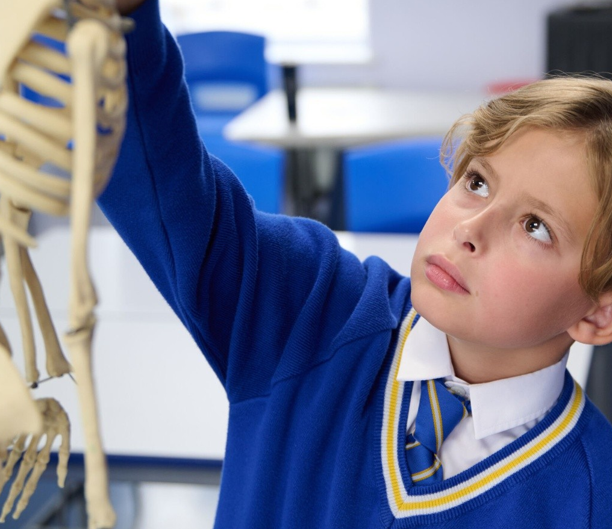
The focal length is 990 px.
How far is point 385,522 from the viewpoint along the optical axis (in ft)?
3.29

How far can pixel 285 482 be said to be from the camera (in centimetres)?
108

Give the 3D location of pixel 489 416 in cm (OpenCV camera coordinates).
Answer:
(19, 15, 101)

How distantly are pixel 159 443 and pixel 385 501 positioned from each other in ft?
2.13

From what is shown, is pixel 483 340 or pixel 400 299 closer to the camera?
pixel 483 340

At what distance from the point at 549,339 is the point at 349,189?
1.59 meters

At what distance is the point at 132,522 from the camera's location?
9.19 ft

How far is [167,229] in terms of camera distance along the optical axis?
955 millimetres

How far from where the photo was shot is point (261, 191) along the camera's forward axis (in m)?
2.65

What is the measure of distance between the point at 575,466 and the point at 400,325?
0.25m

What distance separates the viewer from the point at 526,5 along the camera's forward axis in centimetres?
453

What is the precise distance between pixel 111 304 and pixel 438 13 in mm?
2978

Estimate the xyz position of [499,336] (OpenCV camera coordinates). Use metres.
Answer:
(0.19, 0.07, 0.97)

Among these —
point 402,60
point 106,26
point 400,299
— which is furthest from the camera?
point 402,60

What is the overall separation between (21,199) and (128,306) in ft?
5.11

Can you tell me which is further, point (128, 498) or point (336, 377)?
point (128, 498)

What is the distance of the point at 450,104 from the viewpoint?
4160mm

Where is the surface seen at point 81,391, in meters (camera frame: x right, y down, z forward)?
(-0.14, 0.08, 0.62)

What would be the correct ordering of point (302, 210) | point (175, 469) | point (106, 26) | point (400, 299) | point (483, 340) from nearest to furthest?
1. point (106, 26)
2. point (483, 340)
3. point (400, 299)
4. point (175, 469)
5. point (302, 210)

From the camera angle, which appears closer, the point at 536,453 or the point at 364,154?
the point at 536,453

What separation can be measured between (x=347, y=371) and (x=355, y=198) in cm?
154

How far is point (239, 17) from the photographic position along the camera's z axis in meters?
5.00

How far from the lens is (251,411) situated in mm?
1103
